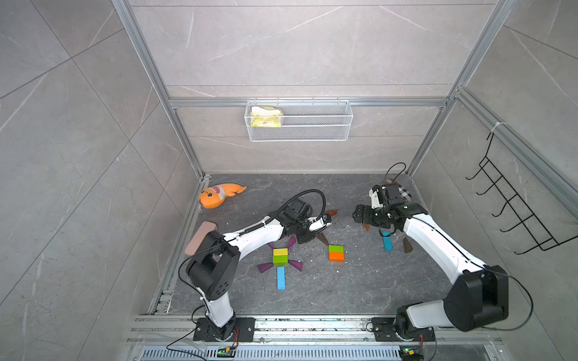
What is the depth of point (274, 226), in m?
0.608
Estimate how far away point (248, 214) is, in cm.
106.7
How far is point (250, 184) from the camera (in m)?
1.184
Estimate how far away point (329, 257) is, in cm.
89.5
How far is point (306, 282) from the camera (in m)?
0.856
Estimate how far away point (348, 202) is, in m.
1.107
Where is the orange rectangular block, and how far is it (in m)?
(335, 257), 0.897 m
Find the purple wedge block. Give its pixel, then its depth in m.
(268, 265), 0.873 m
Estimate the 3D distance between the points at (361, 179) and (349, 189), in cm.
11.4
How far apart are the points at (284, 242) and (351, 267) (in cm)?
30.0
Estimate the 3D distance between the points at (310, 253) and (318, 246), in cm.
4.8
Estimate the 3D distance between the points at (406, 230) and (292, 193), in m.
0.647
